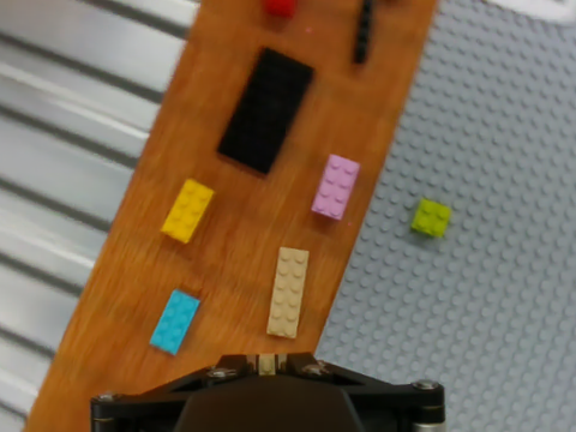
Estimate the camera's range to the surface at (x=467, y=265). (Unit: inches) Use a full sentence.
The surface at (x=467, y=265) is at a depth of 11.5in.

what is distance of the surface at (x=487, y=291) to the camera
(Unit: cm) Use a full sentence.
The surface at (x=487, y=291) appears at a camera distance of 29.2cm.

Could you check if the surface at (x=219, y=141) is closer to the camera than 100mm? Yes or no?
no

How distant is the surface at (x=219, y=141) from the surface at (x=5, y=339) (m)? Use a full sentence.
The surface at (x=219, y=141) lies at a distance from the surface at (x=5, y=339) of about 0.165m.

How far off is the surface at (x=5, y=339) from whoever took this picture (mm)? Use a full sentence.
The range from the camera to the surface at (x=5, y=339) is 302mm.

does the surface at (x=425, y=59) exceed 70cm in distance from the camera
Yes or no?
no

